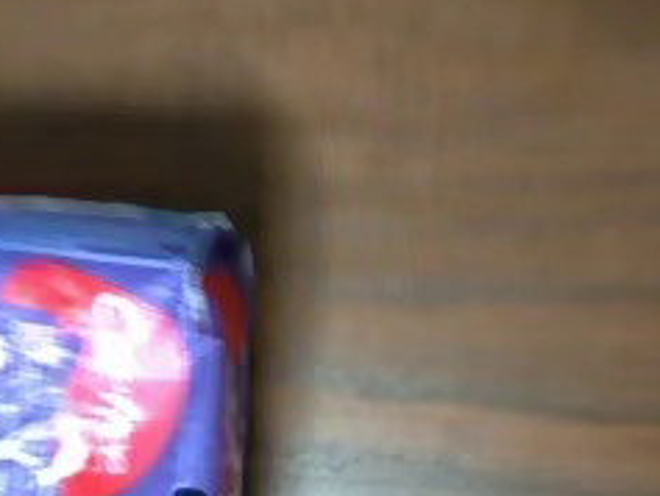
Q1. Pick the nearer of point (123, 346) and point (472, 260).
A1. point (123, 346)

Q2. Distance between point (4, 79) and point (123, 346) please
Roughly is fine.
A2. about 99 mm

Q3. Camera distance of point (126, 450)? Roughly is fine.
A3. about 191 mm

Q4. How far would I have to move to get from point (246, 324) to point (472, 260) in a straight line? Roughly is fine.
A4. about 57 mm

Q5. How far away from the viewer does point (246, 324) sit? Roughly is fine.
A5. about 221 mm

Q6. How long would a straight line from point (126, 450) to point (126, 137) be? Roughly is fine.
A6. about 88 mm

